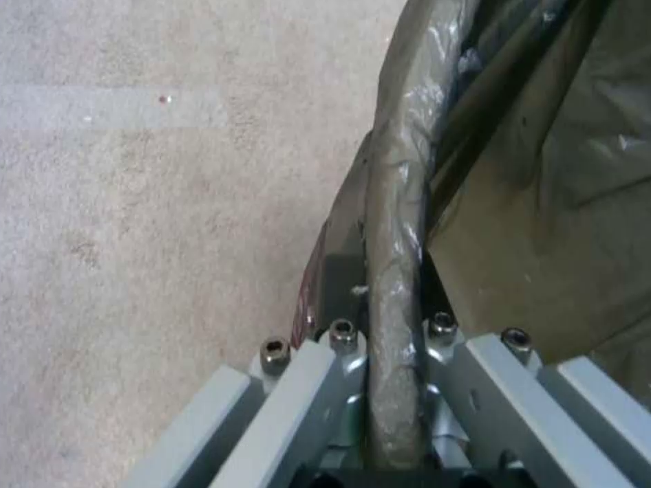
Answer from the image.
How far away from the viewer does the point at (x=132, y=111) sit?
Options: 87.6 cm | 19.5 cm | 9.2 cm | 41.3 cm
41.3 cm
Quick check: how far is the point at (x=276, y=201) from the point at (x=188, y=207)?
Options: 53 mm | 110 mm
110 mm
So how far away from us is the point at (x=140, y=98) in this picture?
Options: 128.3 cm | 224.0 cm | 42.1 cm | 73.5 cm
42.1 cm
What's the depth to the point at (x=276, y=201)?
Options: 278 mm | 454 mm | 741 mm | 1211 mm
454 mm
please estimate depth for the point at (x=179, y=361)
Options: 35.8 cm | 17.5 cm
35.8 cm
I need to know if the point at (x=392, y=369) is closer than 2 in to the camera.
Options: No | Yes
No
